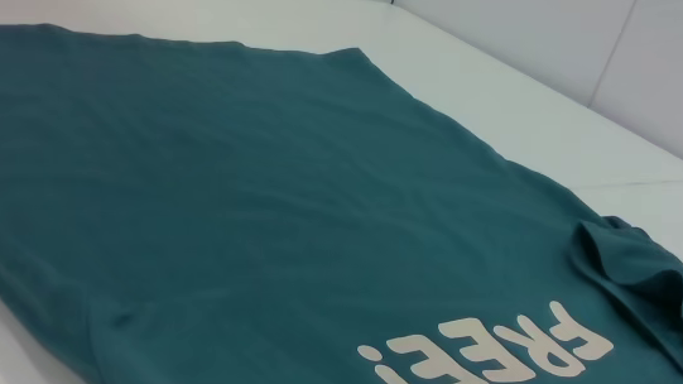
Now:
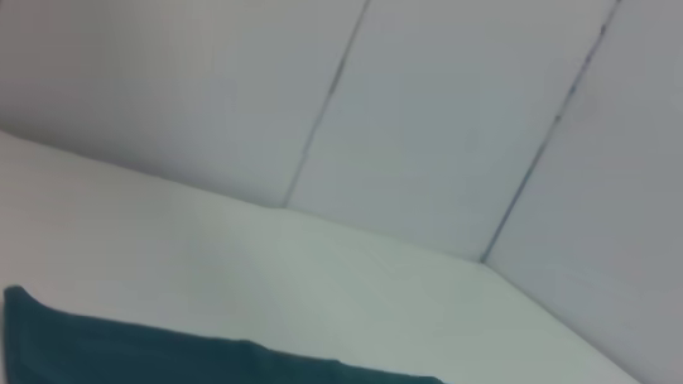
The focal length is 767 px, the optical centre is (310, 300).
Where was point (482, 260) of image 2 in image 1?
[392, 1]
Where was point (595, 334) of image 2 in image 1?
[507, 51]
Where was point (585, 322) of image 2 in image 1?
[496, 42]
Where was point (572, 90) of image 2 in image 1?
out of view
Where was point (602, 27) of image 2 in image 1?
out of view
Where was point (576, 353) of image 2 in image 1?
[489, 71]
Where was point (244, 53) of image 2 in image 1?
out of view
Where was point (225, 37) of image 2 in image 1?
out of view
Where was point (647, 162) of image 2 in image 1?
out of view
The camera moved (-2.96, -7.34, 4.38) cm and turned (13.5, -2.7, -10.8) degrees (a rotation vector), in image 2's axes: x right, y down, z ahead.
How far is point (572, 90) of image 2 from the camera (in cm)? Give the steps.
In image 1: out of view, so can't triangulate
Estimated depth: about 116.3 cm
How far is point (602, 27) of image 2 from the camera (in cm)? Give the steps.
In image 1: out of view, so can't triangulate
Estimated depth: about 113.0 cm
